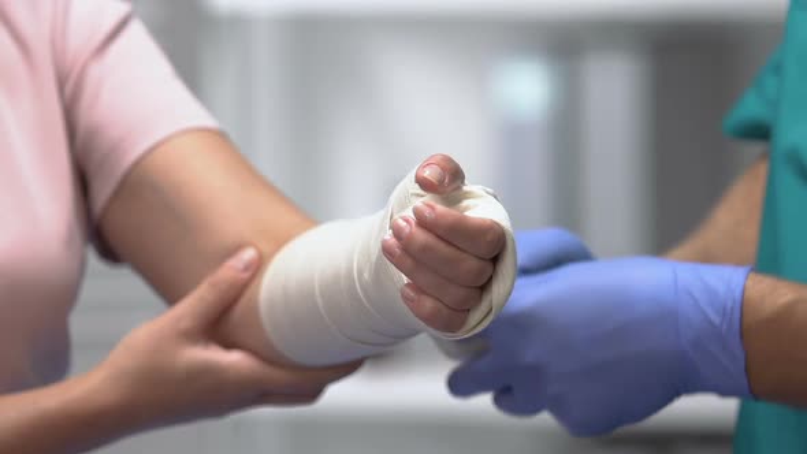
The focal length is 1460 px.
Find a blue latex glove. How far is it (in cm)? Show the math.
Location: (613, 342)
Edges: (452, 375), (739, 317)
Apparent size = sqrt((739 - 452)**2 + (375 - 317)**2) = 293 px
Real size ~ 17.5 cm
Depth = focal length * real size / apparent size = 1460 * 17.5 / 293 = 87.2 cm
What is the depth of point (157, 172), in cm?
88.7
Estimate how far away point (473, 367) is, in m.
0.905
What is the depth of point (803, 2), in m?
0.880
